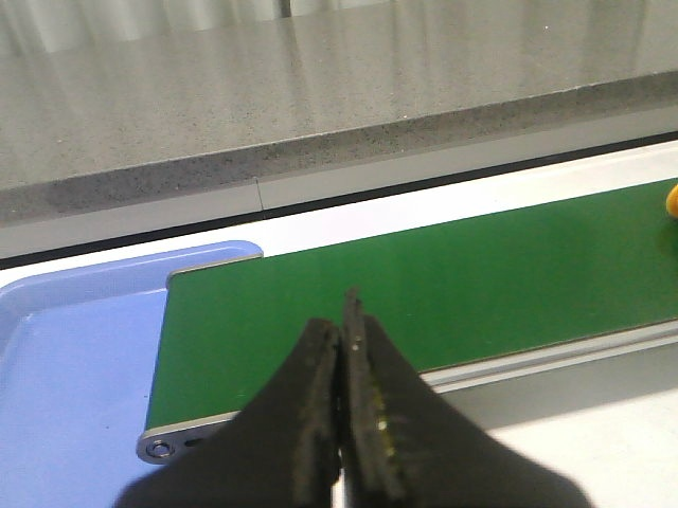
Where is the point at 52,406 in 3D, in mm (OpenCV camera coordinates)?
(-225, 138, 409)

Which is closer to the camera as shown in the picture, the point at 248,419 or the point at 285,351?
the point at 248,419

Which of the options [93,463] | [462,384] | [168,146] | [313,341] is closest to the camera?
[313,341]

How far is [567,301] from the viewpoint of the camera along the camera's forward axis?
1.155 ft

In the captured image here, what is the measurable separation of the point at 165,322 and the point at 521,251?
0.27 meters

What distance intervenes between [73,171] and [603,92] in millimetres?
595

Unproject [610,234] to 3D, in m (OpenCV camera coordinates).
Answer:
(0.210, 0.003, 0.407)

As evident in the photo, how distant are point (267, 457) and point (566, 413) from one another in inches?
14.09

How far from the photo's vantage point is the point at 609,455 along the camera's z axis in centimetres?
33.7

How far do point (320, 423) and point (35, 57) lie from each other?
3.928ft

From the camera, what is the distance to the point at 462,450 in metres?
0.07

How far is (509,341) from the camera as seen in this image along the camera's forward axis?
0.33 meters

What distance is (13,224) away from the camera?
562mm

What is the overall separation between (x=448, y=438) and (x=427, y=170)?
0.58m

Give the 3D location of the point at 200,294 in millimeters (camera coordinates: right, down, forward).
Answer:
(-107, 50, 402)

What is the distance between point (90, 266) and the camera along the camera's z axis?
512 millimetres

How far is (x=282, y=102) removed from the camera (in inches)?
26.33

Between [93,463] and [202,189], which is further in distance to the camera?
[202,189]

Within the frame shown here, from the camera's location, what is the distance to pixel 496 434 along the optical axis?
359 mm

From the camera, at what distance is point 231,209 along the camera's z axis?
1.992ft

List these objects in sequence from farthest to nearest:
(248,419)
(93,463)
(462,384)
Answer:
1. (93,463)
2. (462,384)
3. (248,419)

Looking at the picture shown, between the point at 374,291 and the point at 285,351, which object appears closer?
the point at 285,351

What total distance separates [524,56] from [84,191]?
1.918 ft
